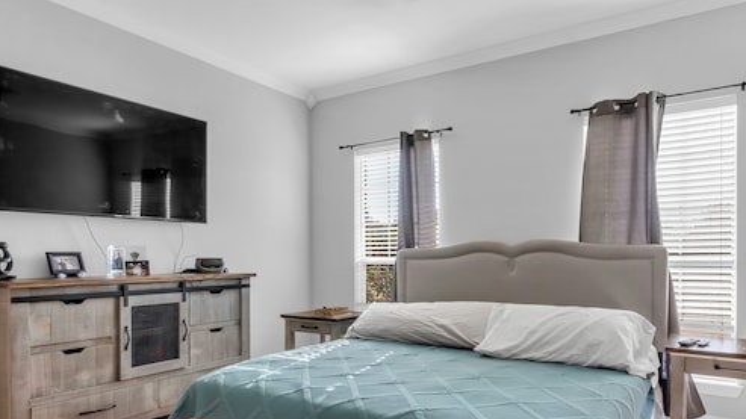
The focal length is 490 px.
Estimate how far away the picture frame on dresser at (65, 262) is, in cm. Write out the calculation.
Edges: (47, 264), (84, 264)
Physical size ≈ 23.2 cm
Size in the image = 84 − 47 = 37 px
Depth = focal length × physical size ÷ size in the image = 490 × 23.2 ÷ 37 = 307.2 cm
